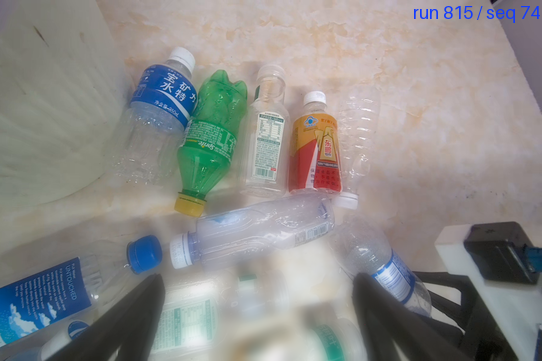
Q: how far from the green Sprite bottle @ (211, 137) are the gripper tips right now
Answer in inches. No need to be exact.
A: 6 inches
